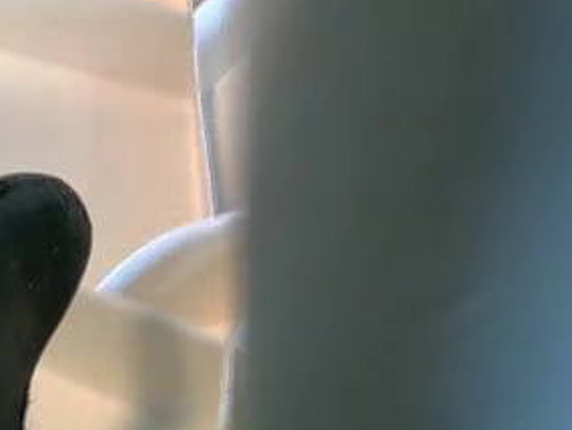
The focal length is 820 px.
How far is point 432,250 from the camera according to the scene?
0.220 feet

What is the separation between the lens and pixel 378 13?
0.07 metres

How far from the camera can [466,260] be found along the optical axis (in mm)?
65

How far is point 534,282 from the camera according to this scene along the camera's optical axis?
0.205 ft

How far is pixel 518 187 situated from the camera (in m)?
0.06

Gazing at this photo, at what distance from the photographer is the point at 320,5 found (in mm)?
78

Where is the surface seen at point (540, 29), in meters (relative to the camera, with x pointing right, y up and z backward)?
(0.018, 0.013, -0.058)

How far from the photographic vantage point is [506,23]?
59mm

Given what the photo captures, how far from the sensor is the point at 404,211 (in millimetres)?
69

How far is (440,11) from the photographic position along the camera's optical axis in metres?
0.06

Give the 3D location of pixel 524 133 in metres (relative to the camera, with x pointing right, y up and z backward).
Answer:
(0.018, 0.006, -0.060)
